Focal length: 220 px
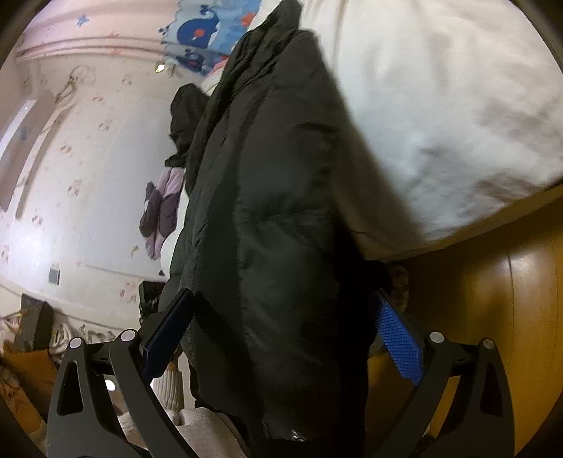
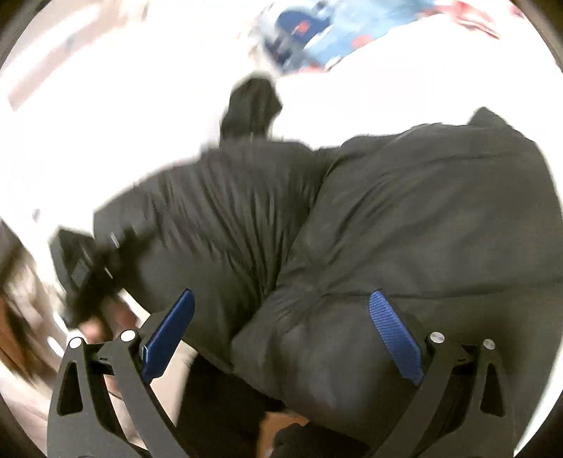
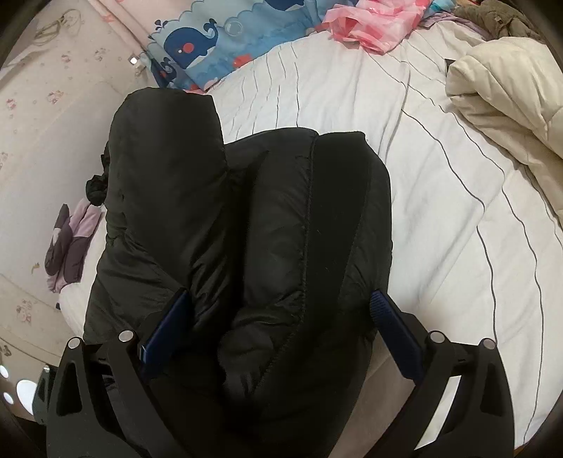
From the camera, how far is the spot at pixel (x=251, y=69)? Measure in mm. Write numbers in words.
seven hundred three millimetres
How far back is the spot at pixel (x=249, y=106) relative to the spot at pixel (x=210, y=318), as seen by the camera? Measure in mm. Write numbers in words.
four hundred forty millimetres
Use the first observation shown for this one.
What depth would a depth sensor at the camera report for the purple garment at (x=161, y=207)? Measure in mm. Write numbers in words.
eight hundred twenty millimetres
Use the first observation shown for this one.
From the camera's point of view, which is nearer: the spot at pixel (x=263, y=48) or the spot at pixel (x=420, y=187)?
the spot at pixel (x=420, y=187)
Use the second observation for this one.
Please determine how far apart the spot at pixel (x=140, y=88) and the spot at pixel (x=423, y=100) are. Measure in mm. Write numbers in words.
one thousand four hundred twenty-nine millimetres
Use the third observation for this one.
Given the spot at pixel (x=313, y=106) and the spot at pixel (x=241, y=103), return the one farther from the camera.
the spot at pixel (x=241, y=103)
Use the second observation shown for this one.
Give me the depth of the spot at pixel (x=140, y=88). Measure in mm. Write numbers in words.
nine hundred eleven millimetres
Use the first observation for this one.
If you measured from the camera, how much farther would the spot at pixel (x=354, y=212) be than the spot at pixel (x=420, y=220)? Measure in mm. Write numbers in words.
forty millimetres
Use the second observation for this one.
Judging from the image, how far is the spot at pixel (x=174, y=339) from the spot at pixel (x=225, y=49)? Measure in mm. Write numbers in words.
one thousand six hundred thirty-eight millimetres
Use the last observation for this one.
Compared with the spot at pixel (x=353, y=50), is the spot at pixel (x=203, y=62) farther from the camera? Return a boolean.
true
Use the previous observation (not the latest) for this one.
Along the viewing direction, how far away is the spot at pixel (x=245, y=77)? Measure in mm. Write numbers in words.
one thousand two hundred twenty-seven millimetres
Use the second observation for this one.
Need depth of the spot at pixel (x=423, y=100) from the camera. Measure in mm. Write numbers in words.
two hundred ninety-nine millimetres
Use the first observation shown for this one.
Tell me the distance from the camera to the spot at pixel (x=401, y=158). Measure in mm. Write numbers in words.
one hundred eleven millimetres
